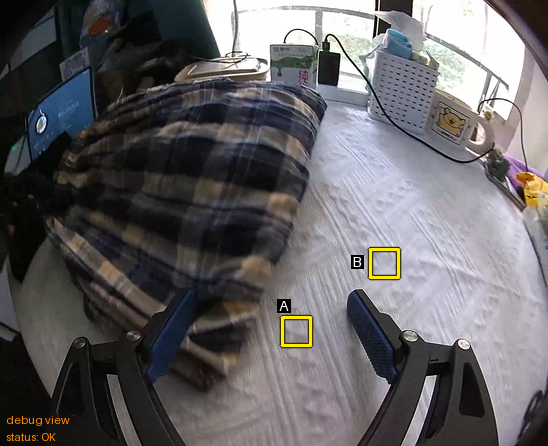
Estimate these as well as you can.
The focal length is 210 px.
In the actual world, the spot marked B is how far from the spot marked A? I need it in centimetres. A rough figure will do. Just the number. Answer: 7
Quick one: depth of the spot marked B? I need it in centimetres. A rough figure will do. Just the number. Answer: 13
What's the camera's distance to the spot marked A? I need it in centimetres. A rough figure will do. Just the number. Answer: 11
